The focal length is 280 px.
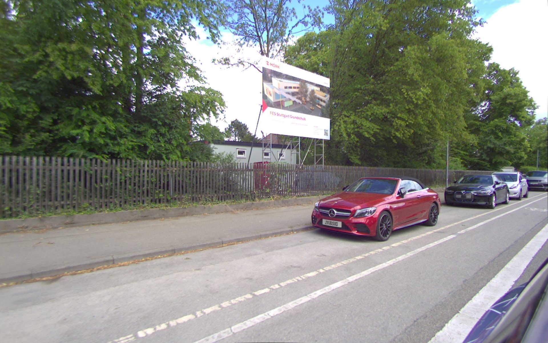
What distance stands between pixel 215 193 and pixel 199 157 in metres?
1.16

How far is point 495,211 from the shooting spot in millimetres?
10722

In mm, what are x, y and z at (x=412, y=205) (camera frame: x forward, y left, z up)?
(7136, -3592, -898)

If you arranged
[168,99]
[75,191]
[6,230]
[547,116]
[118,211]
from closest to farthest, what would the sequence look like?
1. [6,230]
2. [75,191]
3. [118,211]
4. [168,99]
5. [547,116]

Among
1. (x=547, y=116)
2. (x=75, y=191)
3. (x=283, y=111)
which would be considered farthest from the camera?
(x=547, y=116)

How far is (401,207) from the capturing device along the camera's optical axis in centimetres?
680

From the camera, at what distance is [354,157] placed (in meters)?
16.0

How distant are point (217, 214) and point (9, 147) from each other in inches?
198

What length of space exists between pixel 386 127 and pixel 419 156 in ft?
17.9

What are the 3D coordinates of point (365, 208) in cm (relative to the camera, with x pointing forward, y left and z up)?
(623, -210, -85)

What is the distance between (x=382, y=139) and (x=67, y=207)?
1531 centimetres

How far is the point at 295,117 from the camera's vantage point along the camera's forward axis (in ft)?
41.7

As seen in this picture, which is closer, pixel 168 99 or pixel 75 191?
pixel 75 191

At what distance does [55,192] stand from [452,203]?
596 inches

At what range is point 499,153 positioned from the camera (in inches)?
1228

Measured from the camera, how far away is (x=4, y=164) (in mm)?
5805

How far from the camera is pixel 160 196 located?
7623 millimetres

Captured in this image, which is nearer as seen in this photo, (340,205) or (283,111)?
(340,205)

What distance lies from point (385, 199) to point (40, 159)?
25.0 feet

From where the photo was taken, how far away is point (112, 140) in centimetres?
717

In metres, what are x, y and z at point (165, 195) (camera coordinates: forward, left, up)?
(7.75, 2.86, -0.71)

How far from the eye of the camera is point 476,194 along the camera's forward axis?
12181 millimetres

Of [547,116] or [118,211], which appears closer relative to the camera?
[118,211]
